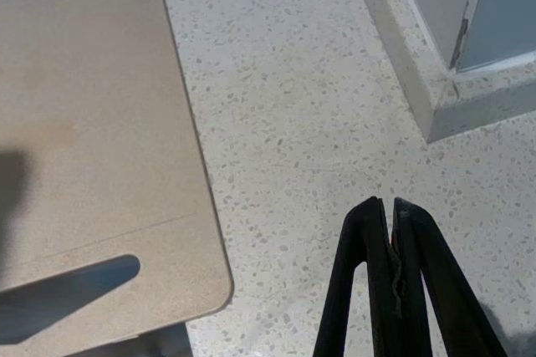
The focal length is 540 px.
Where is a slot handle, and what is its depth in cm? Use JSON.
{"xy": [11, 313], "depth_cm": 31.9}
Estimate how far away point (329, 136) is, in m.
0.353
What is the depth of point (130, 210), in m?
0.336
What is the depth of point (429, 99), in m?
0.322
